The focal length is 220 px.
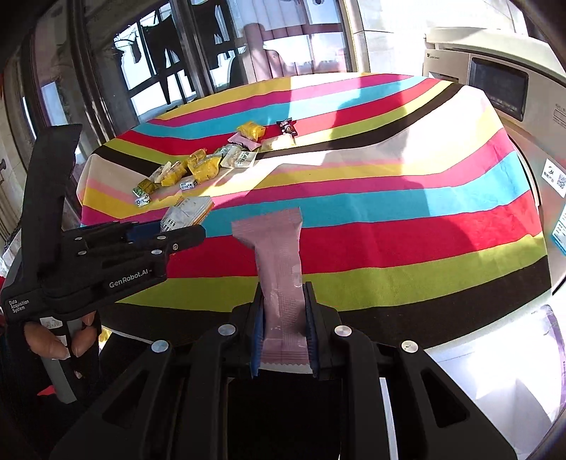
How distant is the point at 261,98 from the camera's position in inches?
20.51

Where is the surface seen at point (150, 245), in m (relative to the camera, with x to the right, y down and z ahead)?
(-0.088, 0.006, 0.126)

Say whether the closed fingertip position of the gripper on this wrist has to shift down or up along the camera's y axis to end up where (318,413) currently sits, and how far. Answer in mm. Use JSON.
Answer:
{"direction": "down", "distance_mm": 123}

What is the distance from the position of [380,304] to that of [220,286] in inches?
6.32

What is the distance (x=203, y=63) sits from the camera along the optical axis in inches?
21.20

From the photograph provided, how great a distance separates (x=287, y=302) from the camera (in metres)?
0.10

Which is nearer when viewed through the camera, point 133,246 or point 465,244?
point 133,246

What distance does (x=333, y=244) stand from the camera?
23.5cm

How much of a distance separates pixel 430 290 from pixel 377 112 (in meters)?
0.44

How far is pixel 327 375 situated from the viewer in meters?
0.06

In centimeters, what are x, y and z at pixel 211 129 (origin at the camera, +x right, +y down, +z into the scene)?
(-20.8, -30.6, 55.1)

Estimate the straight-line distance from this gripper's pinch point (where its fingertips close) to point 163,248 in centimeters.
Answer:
8.7

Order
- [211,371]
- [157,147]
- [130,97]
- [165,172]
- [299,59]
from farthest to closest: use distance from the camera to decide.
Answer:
1. [130,97]
2. [299,59]
3. [157,147]
4. [165,172]
5. [211,371]

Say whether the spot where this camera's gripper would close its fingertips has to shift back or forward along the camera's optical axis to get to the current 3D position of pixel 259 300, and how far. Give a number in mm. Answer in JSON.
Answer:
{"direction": "back", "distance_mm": 28}

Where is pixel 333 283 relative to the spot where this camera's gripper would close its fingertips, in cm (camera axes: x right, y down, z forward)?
(4.5, 0.9, 7.0)

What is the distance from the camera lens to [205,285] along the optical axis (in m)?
0.23

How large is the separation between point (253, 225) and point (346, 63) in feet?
2.65

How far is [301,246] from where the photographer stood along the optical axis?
243 mm

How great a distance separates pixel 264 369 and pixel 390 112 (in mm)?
535

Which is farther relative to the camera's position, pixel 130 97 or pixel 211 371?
pixel 130 97

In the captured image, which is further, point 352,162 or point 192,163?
point 192,163

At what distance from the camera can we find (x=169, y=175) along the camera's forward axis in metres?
0.44

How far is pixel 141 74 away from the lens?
163.3cm

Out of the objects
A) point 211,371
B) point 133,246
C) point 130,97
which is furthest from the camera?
point 130,97

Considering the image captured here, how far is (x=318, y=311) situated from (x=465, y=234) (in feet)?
0.77

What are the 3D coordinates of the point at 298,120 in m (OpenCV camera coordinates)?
(0.036, -0.298, 0.511)

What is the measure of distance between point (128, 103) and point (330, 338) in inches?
125.98
